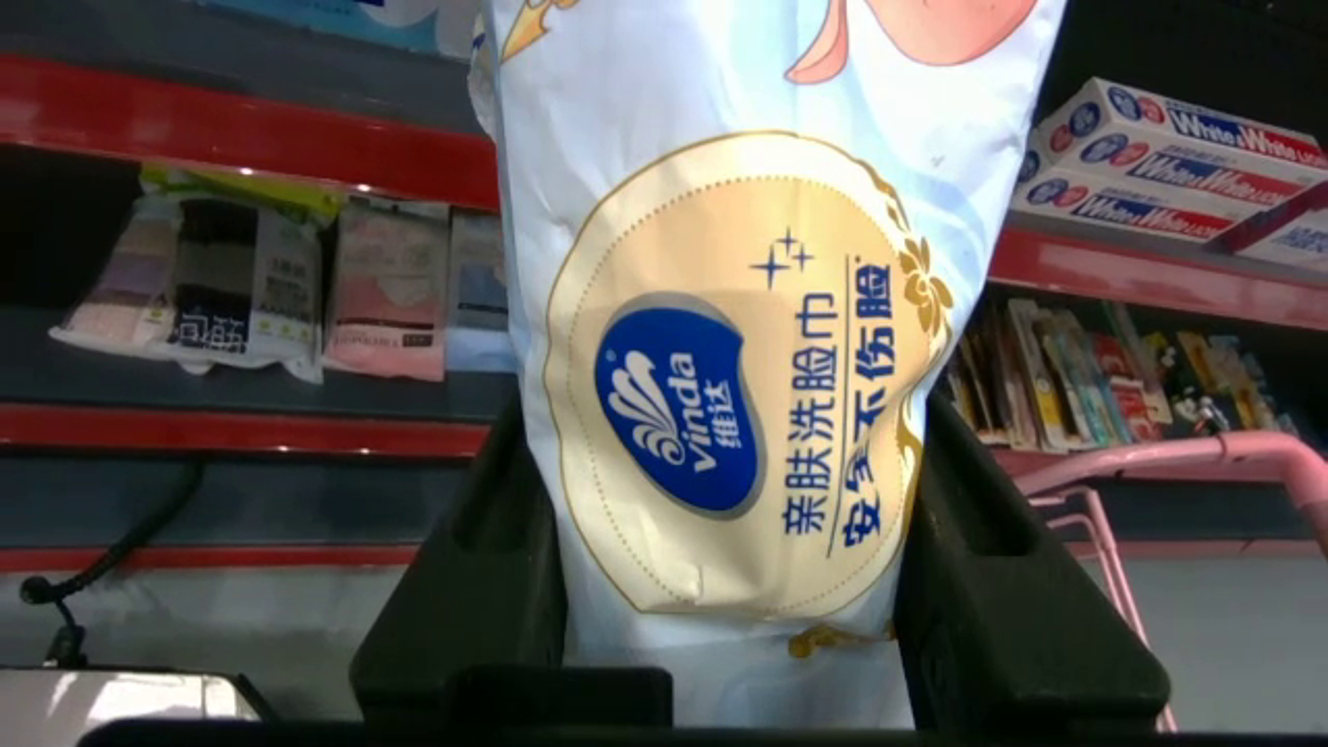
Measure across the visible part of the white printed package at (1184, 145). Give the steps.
Real span ≈ 5.2 cm
Endpoints: (1175, 186), (1193, 105)
Span in the image = √((1193 − 1175)² + (186 − 105)²) = 83 px
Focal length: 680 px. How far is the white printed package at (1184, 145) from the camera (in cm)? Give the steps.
Depth = focal length × real span / span in the image = 680 × 5.2 / 83 = 42.6 cm
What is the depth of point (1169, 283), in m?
0.530
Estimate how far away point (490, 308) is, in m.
0.718
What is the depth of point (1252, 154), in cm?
43.7
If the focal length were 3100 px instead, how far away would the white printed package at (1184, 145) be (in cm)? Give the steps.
Depth = focal length × real span / span in the image = 3100 × 5.2 / 83 = 194.2 cm
